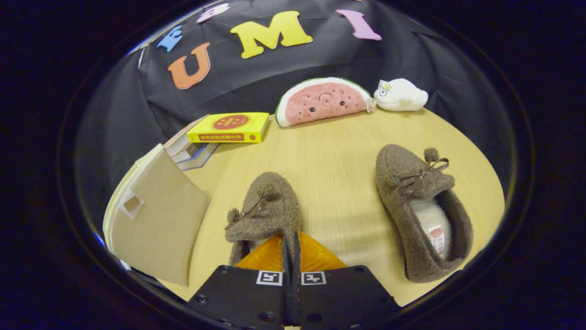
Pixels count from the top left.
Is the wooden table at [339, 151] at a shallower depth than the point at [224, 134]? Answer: Yes.
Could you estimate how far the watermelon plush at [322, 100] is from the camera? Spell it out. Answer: Thirty-seven centimetres.
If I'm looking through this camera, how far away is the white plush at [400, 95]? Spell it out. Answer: Thirty centimetres.
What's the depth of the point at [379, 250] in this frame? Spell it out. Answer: Thirteen centimetres.
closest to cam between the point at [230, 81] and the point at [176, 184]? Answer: The point at [176, 184].
